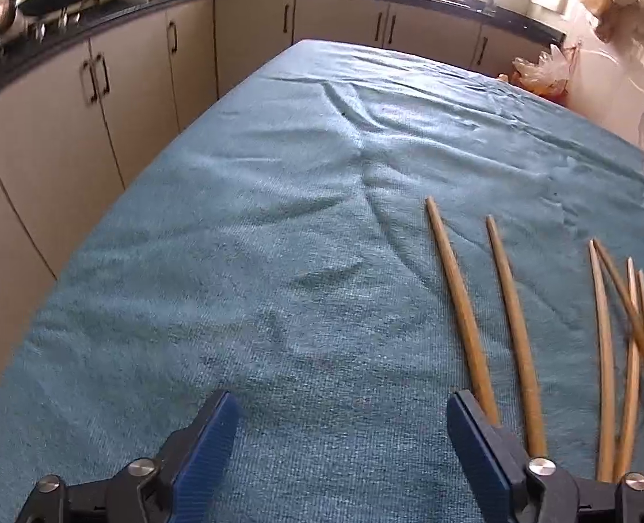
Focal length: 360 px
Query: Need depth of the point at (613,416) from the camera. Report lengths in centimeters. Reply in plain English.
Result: The z-distance from the camera to the point at (613,416) is 11.6cm.
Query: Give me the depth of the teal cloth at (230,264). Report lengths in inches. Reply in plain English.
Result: The estimated depth of the teal cloth at (230,264) from the camera is 6.5in.
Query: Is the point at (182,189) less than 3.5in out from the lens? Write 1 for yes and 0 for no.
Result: 0
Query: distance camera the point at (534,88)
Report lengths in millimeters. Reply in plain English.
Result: Seen from the camera, the point at (534,88) lies at a depth of 992mm.
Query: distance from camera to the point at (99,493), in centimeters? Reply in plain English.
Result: The point at (99,493) has a depth from the camera of 6.0cm.
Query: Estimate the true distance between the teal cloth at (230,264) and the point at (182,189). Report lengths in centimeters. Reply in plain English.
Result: From the teal cloth at (230,264) to the point at (182,189) it is 7.1cm.
